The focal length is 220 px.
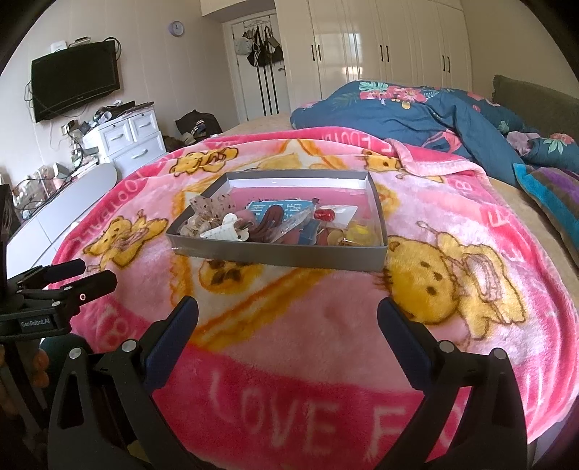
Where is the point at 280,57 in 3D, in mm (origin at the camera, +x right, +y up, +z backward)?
(-101, 2590, -2415)

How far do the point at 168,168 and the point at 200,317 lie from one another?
57.6 cm

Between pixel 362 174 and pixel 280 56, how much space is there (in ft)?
10.475

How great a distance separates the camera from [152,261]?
0.997 ft

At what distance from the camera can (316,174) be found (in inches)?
16.91

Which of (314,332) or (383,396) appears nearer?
(383,396)

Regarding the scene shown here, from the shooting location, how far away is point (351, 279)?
24.6 centimetres

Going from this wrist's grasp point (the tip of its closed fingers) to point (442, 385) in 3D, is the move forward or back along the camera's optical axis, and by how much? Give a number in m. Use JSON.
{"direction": "back", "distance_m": 0.083}

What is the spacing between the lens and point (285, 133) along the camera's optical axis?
70.8 centimetres

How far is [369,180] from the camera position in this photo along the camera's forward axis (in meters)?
0.387

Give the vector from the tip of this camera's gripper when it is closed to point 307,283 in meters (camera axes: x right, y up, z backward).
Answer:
(0.021, -0.016, -0.119)

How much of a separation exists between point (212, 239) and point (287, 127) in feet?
3.235

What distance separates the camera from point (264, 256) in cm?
27.1

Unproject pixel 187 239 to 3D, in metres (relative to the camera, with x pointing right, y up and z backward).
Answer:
(-0.137, -0.002, -0.284)

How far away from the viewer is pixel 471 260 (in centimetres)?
22.7

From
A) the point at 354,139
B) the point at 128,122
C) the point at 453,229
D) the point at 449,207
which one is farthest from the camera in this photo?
the point at 128,122

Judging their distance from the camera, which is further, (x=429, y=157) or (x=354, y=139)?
(x=354, y=139)

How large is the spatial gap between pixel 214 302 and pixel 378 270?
19.6 cm

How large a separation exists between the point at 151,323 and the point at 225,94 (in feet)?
11.345

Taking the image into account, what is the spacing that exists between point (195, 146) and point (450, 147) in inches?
34.13

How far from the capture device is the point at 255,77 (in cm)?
272.5

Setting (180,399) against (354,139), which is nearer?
(180,399)

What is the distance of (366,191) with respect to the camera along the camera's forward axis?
0.409 metres

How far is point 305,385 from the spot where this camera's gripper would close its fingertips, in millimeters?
92

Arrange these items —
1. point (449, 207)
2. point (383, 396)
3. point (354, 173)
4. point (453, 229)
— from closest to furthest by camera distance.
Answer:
point (383, 396) < point (453, 229) < point (449, 207) < point (354, 173)

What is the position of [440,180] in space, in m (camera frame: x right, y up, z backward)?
(0.365, 0.138, -0.430)

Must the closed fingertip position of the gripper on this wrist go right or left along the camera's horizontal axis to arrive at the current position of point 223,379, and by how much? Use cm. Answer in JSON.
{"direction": "left", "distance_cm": 6.0}
